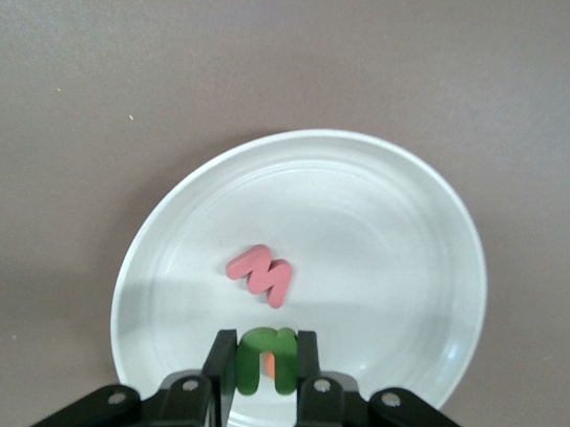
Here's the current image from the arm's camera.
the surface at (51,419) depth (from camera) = 10 cm
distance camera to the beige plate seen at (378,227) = 23 cm
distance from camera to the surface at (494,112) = 23 cm
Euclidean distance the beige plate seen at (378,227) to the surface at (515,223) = 9 cm
